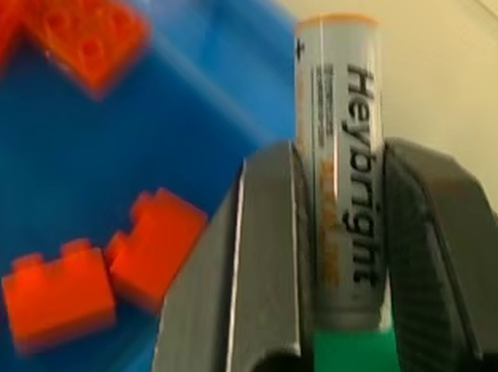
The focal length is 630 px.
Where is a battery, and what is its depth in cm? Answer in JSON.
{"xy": [339, 127], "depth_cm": 9.2}
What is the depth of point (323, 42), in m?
0.10
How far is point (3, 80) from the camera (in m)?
0.21
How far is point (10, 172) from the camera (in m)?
0.20
